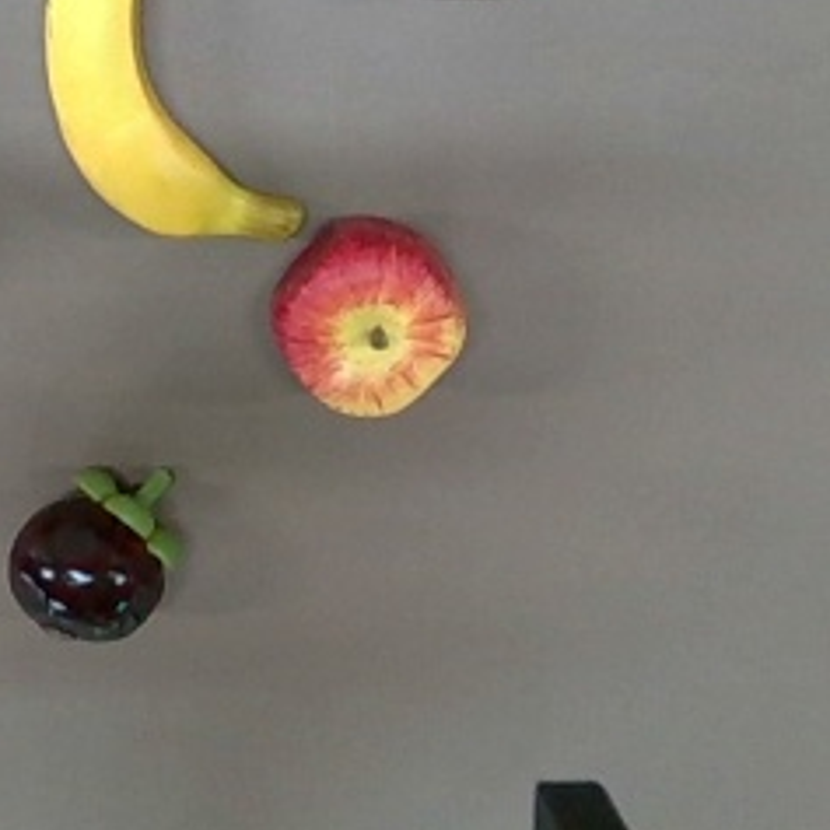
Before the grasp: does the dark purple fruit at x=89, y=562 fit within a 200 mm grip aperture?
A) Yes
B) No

A) Yes

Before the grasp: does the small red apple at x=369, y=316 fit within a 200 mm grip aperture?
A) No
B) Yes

B) Yes

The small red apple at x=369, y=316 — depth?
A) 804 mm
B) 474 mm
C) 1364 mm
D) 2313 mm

B) 474 mm

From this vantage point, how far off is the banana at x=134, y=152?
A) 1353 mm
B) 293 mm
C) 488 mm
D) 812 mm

C) 488 mm

